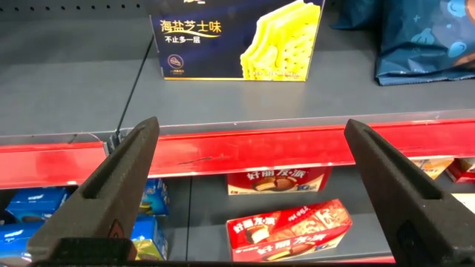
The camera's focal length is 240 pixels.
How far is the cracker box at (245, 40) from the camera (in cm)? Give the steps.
True span ≈ 15.5 cm
Endpoints: (154, 40), (315, 40)
Span in pixels = 315 - 154 = 161 px
Depth = focal length × true span / span in pixels = 240 × 15.5 / 161 = 23.1 cm
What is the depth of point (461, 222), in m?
0.067
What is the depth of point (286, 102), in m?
0.238
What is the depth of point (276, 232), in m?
0.465
